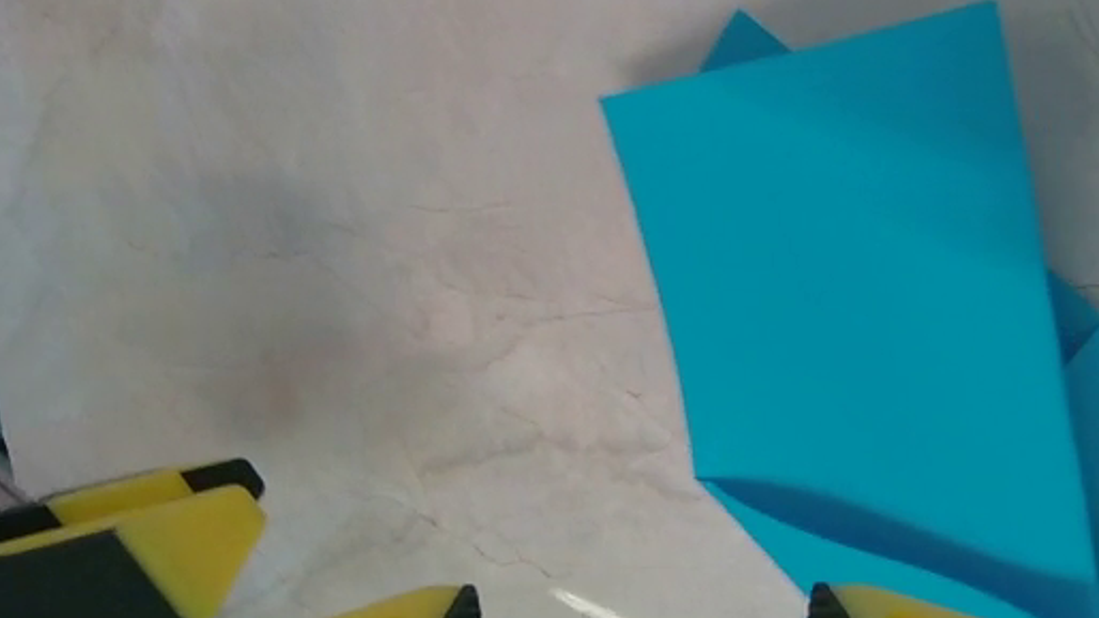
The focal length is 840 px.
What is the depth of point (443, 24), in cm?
22.7
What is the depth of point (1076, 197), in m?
0.15
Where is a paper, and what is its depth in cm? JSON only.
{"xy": [877, 351], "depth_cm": 17.4}
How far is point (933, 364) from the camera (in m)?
0.17
